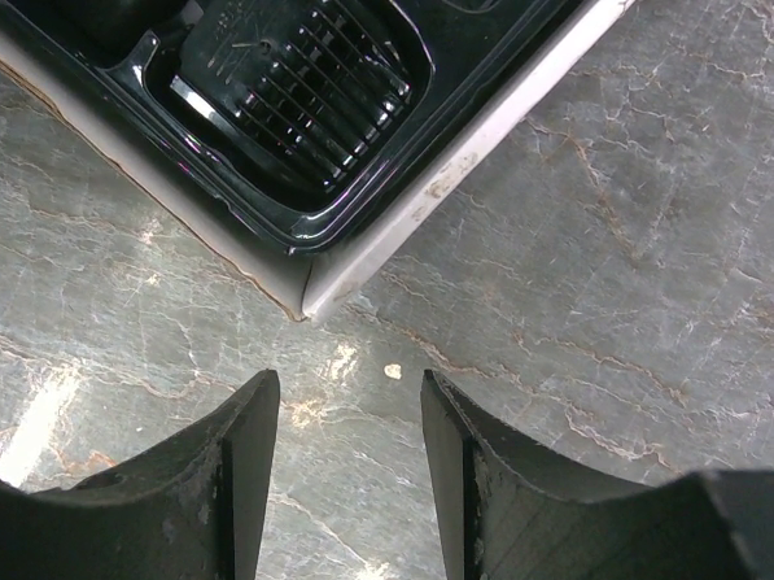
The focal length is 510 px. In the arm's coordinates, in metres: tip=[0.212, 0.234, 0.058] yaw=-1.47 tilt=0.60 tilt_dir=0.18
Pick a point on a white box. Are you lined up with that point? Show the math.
White box: pixel (309, 286)
Where the gripper would land if lowered straight down: (357, 333)
Gap right in the picture ≈ -0.010 m
Gap up in the picture ≈ 0.031 m
Picture right, in the arm's axes = (cos(yaw), sin(yaw)) = (cos(-1.47), sin(-1.47)) = (0.101, -0.995)
Picture up, in the arm's axes = (-sin(yaw), cos(yaw)) = (0.995, 0.101)
Move = gap right × picture right + gap up × picture up = -0.010 × (0.101, -0.995) + 0.031 × (0.995, 0.101) = (0.030, 0.013) m
New position = tip + move = (0.212, 0.234) + (0.030, 0.013) = (0.242, 0.247) m
Length of the move = √(0.030² + 0.013²) = 0.033 m
Lined up (within 0.02 m)? 0.033 ≥ 0.02, so no
